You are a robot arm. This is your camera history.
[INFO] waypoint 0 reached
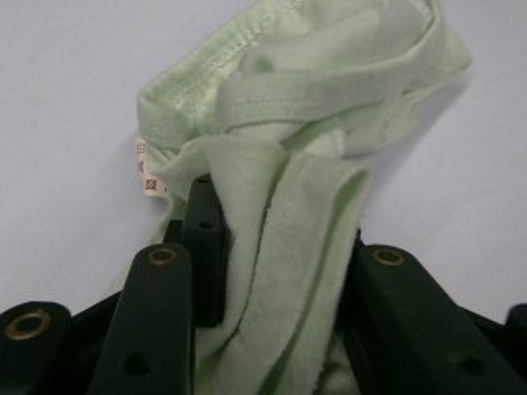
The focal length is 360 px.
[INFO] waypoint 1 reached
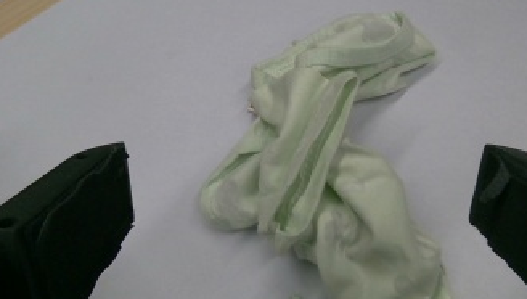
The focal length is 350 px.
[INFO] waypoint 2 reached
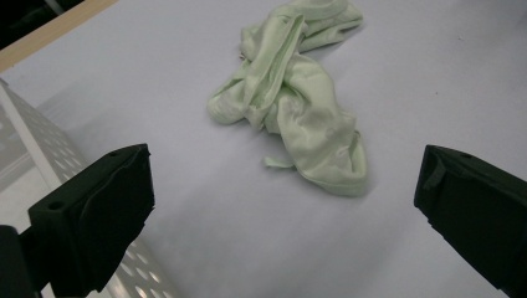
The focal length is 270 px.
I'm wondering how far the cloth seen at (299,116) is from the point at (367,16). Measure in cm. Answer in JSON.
{"answer_cm": 16.0}
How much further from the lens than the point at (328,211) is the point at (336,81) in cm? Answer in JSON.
{"answer_cm": 5.4}
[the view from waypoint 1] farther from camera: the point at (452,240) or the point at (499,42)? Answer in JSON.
{"answer": "point at (499,42)"}
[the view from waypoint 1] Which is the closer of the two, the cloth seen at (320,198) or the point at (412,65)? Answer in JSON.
{"answer": "cloth seen at (320,198)"}
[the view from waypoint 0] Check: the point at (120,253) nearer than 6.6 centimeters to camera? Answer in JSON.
{"answer": false}
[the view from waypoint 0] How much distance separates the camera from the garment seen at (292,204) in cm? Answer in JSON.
{"answer_cm": 7.8}
